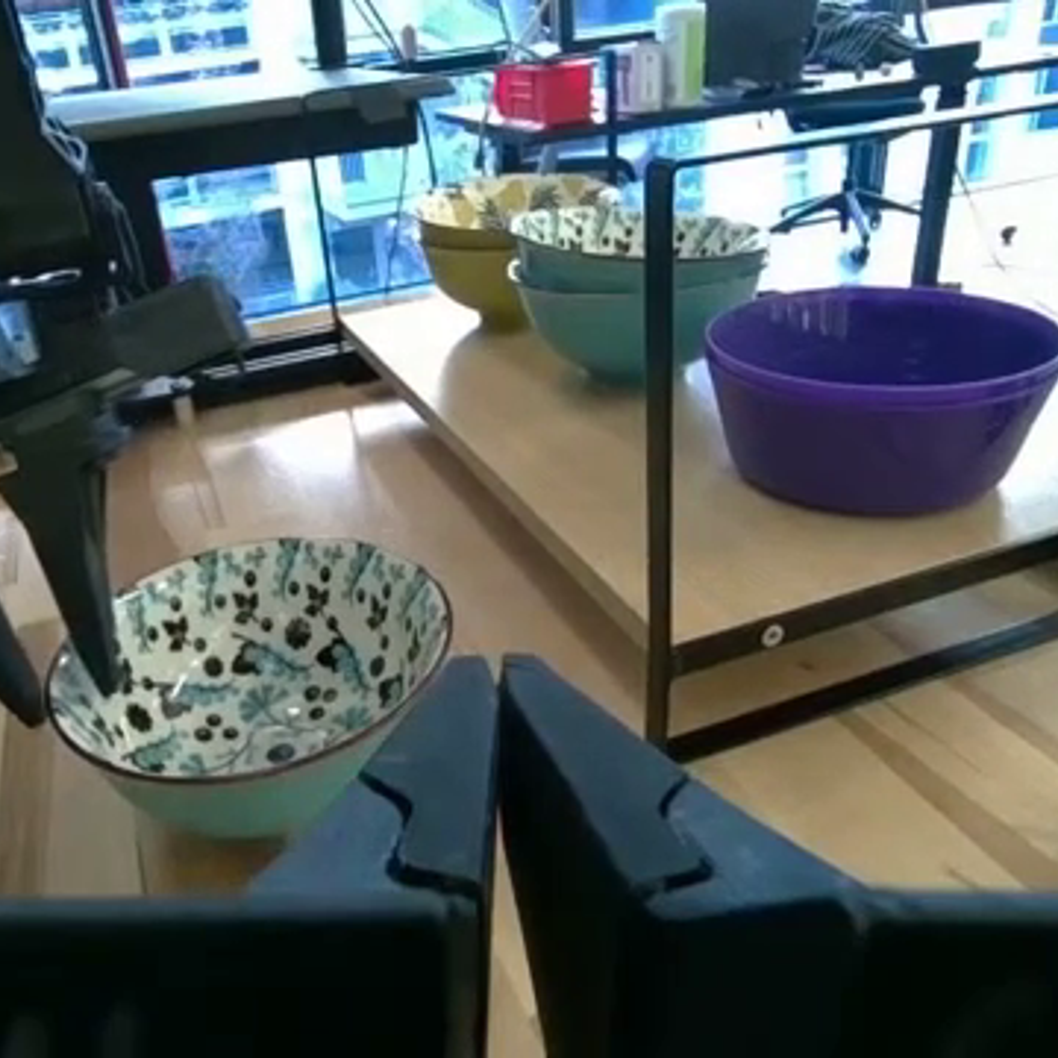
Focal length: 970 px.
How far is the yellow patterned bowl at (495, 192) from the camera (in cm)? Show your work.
Real size ~ 10.7 cm
Opposite edges: (422, 221), (612, 200)
Size in pixels = sqrt((612 - 422)**2 + (221 - 200)**2) = 191 px
Depth = focal length * real size / size in pixels = 970 * 10.7 / 191 = 54.3 cm
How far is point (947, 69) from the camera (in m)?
2.514
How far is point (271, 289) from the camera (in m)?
3.394
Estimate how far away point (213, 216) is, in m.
3.299
